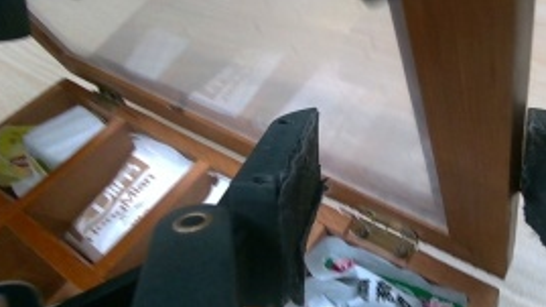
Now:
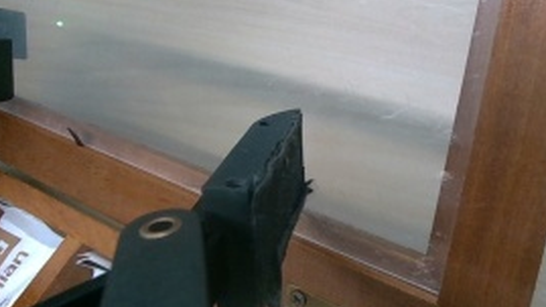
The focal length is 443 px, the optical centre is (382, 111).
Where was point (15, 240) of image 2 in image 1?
[145, 166]
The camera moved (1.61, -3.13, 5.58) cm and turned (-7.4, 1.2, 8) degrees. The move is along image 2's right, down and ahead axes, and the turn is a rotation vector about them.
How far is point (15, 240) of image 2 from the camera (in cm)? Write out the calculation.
In image 1: (145, 166)
Lens distortion: small
Corrected for the turn = (145, 166) rotated by (7.4, -1.2, -8) degrees = (142, 142)
Parallax in x = 142 − 15 = 127 px
Pixels from centre = 142 − 382 = -240 px
Depth = (focal length × move right − pixels from centre × move ahead) ÷ parallax = (443 × 1.61 − (-240) × 5.58) ÷ 127 = (713.23 − (-1339.2)) ÷ 127 = 2052.43 ÷ 127 = 16.2 cm
